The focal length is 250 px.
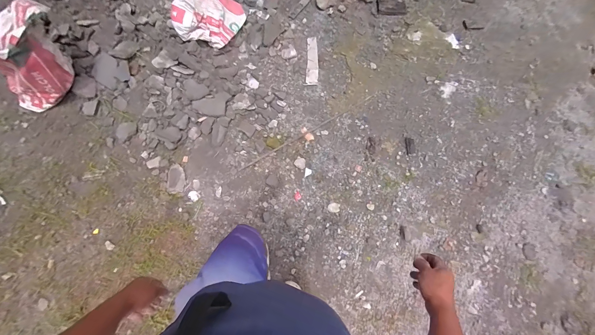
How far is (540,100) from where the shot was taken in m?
1.936

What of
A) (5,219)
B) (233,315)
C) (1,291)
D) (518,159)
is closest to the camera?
(233,315)

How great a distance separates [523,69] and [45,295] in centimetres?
350.3

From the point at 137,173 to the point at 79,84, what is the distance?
0.768 meters

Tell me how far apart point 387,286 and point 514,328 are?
2.350 feet

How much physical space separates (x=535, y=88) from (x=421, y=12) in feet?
3.587

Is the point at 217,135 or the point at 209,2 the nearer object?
the point at 217,135

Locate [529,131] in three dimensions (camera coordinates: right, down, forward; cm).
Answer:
(167.2, -25.8, 180.5)

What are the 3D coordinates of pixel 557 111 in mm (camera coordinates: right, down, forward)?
(2022, -432, 1951)

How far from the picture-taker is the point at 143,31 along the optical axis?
187.7 cm

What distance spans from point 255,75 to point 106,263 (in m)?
1.428

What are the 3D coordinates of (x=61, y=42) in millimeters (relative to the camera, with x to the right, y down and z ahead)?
(-1713, -908, 1820)

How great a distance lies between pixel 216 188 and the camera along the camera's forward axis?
1.482 metres

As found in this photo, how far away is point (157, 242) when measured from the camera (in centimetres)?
134.5

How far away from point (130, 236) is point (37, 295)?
48.6 cm

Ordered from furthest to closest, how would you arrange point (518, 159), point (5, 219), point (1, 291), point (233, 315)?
point (518, 159) → point (5, 219) → point (1, 291) → point (233, 315)

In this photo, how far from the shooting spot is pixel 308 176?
5.059 feet

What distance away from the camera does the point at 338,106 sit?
1.732 metres

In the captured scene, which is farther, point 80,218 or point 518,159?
point 518,159

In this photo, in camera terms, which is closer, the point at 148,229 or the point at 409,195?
the point at 148,229

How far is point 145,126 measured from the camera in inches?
63.14

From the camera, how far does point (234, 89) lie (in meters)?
1.710

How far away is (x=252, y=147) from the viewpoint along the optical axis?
1.599 meters
